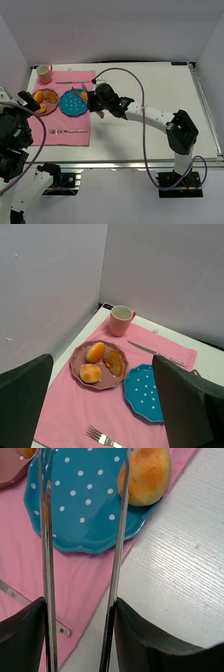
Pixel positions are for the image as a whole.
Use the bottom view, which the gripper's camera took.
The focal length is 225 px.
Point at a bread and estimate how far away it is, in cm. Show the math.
Pixel: (145, 473)
Endpoints: (129, 473), (170, 476)
Apparent span = √((170 − 129)² + (476 − 473)²) = 41 px
Actual span ≈ 4.5 cm
Distance from the camera = focal length × actual span / apparent span = 225 × 4.5 / 41 = 24.7 cm
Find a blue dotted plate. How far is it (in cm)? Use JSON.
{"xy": [78, 523], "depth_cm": 31.0}
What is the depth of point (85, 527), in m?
0.306
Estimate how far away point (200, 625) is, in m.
0.262
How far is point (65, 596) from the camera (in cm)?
31.2
